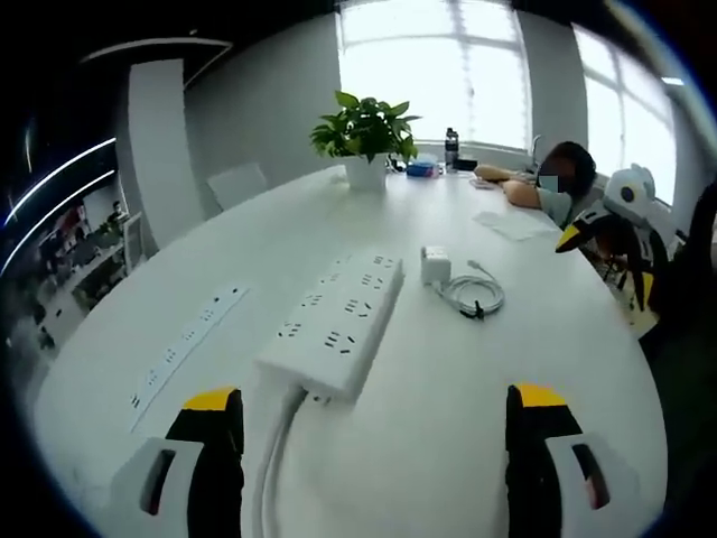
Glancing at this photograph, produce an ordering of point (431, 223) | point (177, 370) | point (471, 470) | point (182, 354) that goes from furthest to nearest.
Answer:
point (431, 223), point (182, 354), point (177, 370), point (471, 470)

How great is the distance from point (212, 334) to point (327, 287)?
162 millimetres

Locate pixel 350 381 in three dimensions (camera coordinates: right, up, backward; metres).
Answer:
(-0.014, -0.076, -0.172)

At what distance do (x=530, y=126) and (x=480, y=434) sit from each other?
2329mm

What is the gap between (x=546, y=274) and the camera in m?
0.287

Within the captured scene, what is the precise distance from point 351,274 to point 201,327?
8.52 inches

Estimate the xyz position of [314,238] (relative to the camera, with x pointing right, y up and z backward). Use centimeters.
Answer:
(-10.6, 8.7, -45.1)

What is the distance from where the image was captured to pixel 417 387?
0.179m

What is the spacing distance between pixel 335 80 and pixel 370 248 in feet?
7.274

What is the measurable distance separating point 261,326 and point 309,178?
1093 mm

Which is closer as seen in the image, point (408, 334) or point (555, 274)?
point (408, 334)

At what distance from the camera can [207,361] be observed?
209 mm

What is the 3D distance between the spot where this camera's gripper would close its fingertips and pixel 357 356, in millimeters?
65

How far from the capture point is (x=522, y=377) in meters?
0.167

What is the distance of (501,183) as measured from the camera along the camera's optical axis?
2.570 ft

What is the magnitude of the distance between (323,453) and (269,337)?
141mm

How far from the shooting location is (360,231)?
0.455 meters

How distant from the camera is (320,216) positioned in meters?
0.558

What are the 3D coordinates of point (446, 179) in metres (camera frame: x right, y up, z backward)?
(0.316, 0.416, -0.861)

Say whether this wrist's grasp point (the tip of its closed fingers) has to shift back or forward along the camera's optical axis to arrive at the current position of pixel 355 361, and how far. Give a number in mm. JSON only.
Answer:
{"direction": "forward", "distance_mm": 59}

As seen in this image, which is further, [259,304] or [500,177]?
[500,177]

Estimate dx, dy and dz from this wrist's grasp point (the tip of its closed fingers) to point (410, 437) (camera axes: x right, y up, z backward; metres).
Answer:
(0.033, -0.061, -0.019)

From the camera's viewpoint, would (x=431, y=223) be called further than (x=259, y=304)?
Yes

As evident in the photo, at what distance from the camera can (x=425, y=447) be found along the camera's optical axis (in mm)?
135

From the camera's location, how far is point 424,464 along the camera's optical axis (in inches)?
4.88

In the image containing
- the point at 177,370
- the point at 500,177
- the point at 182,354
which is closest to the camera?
the point at 177,370

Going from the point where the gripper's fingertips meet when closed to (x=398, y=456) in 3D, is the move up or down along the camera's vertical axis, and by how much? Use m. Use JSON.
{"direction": "down", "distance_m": 0.070}
